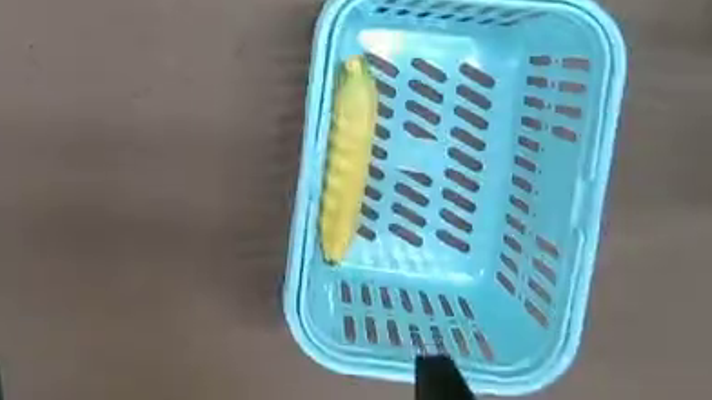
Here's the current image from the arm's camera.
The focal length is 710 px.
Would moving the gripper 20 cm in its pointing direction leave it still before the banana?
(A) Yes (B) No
A
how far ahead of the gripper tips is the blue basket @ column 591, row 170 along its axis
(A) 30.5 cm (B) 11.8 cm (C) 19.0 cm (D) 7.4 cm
A
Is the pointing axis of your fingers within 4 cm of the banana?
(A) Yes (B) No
B
